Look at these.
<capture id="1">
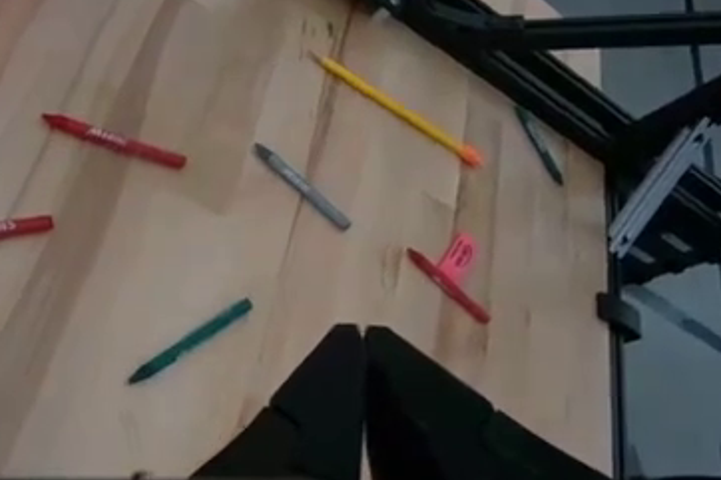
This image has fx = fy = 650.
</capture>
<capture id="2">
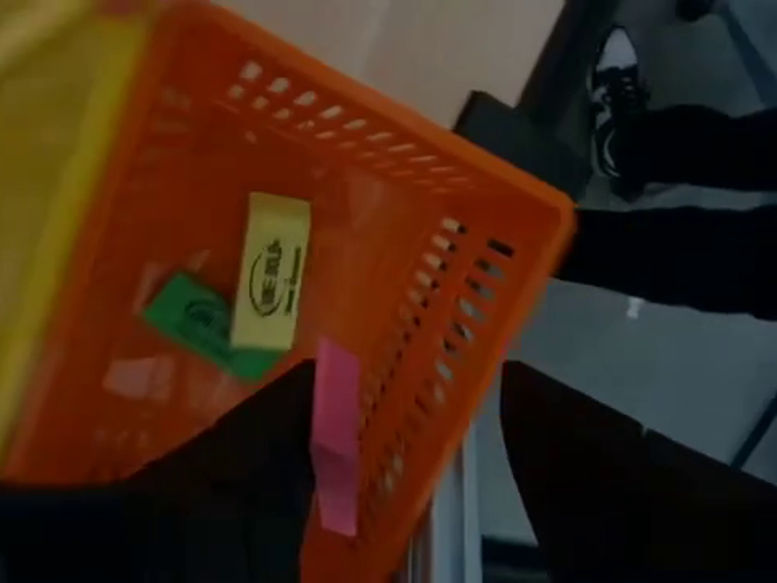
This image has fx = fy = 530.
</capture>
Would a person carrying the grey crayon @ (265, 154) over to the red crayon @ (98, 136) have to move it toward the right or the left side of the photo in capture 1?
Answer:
left
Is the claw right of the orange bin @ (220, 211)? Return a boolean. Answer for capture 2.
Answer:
true
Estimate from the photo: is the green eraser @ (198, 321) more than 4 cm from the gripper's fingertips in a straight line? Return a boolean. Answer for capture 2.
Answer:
true
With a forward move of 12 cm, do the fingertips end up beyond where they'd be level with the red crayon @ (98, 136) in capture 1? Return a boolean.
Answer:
false
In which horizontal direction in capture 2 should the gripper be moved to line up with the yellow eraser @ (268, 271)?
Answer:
left
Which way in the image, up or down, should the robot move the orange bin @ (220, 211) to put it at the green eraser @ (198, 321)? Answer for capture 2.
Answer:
down
